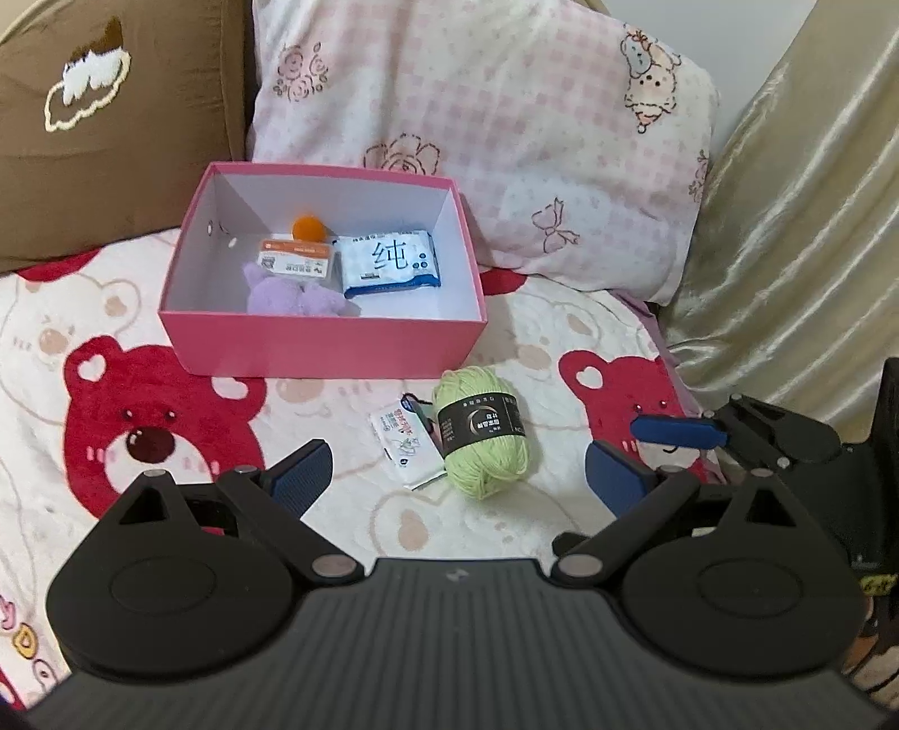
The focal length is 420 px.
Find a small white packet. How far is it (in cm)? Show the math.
Pixel: (408, 443)
Endpoints: (388, 408), (428, 481)
Size in the image = √((428 − 388)² + (481 − 408)²) = 83 px
True size ≈ 7.8 cm
Depth = focal length × true size ÷ size in the image = 420 × 7.8 ÷ 83 = 39.5 cm
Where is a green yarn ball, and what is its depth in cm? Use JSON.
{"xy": [483, 432], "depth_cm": 35.1}
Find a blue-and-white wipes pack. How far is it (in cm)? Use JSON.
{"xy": [391, 263], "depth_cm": 48.0}
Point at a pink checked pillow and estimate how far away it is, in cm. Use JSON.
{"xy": [505, 141], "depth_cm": 45.9}
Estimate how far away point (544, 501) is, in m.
0.398
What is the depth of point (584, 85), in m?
0.415
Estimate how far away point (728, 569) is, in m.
0.049
